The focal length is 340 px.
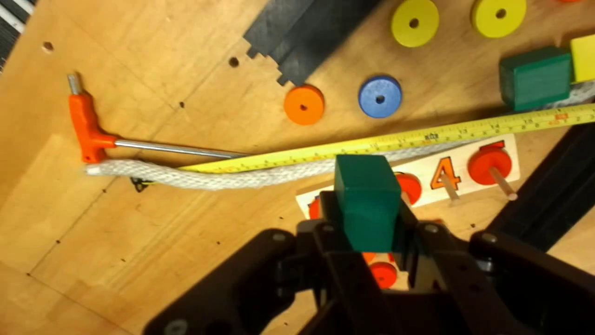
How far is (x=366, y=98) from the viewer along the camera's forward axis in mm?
304

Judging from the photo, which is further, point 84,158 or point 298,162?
point 84,158

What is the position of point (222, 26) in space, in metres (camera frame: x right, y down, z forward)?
(-0.066, -0.123, 0.293)

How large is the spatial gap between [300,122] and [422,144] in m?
0.113

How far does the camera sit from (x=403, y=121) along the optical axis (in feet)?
1.057

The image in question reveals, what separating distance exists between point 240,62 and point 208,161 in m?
0.112

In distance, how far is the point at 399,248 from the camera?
145mm

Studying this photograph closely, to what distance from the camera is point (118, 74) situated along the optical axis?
0.324 m

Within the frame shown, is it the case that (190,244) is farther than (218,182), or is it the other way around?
(190,244)

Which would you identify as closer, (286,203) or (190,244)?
(286,203)

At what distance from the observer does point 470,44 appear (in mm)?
282

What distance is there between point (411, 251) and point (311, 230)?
0.040 metres

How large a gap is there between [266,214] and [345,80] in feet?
0.587

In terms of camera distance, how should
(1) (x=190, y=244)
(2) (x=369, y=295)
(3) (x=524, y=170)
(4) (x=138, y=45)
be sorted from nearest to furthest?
(2) (x=369, y=295) < (4) (x=138, y=45) < (3) (x=524, y=170) < (1) (x=190, y=244)

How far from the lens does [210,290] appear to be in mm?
94

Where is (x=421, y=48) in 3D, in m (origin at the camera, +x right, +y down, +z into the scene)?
(0.103, -0.102, 0.287)

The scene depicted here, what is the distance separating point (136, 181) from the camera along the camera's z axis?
1.219ft

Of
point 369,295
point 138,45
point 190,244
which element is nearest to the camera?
point 369,295

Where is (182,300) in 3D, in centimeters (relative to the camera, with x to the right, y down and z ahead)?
(-3.1, 3.4, 9.0)

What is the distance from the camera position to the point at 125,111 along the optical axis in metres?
0.344

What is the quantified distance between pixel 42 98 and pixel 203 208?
19.7 centimetres

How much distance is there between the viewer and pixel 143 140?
14.15 inches

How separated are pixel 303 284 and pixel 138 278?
43.7cm
